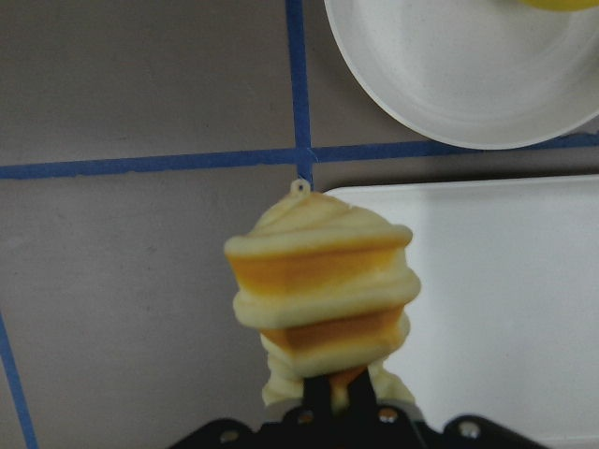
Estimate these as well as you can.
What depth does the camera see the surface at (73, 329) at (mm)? 327mm
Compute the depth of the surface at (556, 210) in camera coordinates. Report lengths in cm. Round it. 29cm
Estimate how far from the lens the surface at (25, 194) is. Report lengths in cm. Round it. 30cm
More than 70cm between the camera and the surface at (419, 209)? No
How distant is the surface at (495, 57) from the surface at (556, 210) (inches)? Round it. 4in
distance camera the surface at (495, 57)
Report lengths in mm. 261mm
